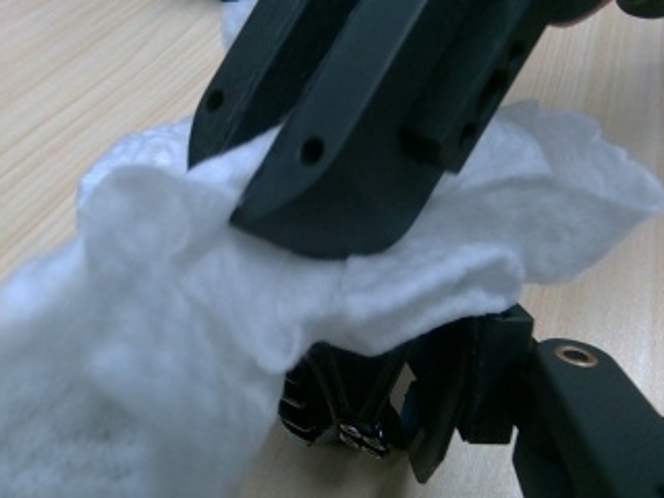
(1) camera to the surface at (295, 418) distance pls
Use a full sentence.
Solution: The distance from the camera to the surface at (295, 418) is 9.7 cm.
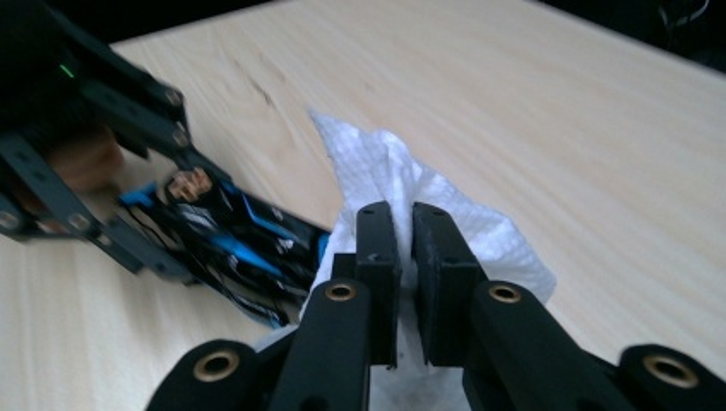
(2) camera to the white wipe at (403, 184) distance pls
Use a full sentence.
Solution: The distance from the camera to the white wipe at (403, 184) is 9.2 cm.
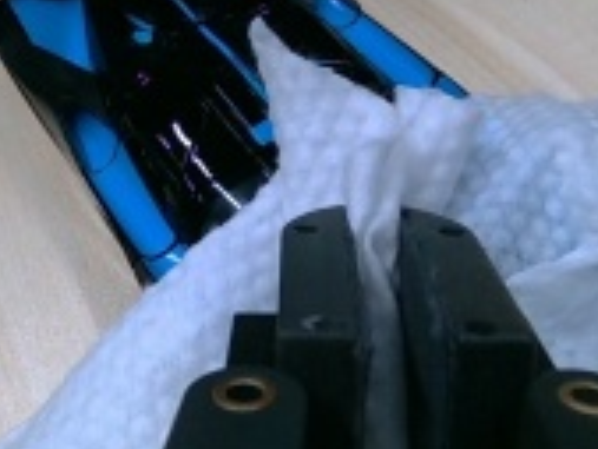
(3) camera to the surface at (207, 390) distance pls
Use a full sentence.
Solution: The distance from the camera to the surface at (207, 390) is 6.7 cm.
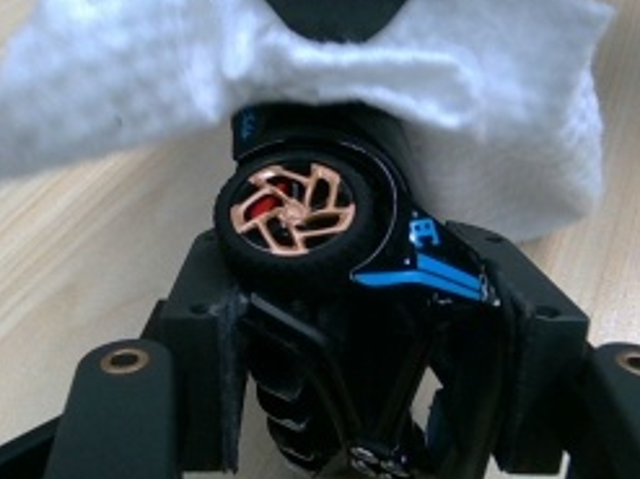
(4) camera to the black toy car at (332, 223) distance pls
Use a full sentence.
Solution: The distance from the camera to the black toy car at (332, 223) is 8.0 cm.
